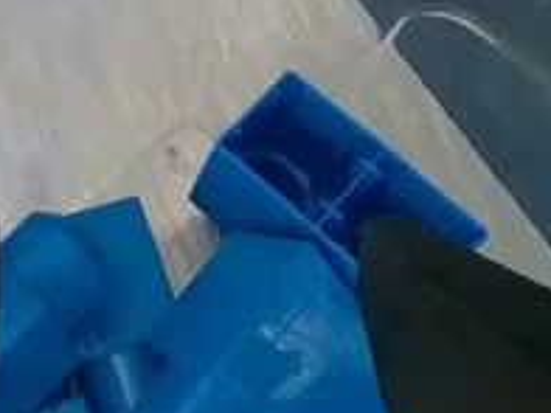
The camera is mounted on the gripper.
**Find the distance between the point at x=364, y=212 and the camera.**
24.2 cm

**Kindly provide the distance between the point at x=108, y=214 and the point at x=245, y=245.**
3.7 cm

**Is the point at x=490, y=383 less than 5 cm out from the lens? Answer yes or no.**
No

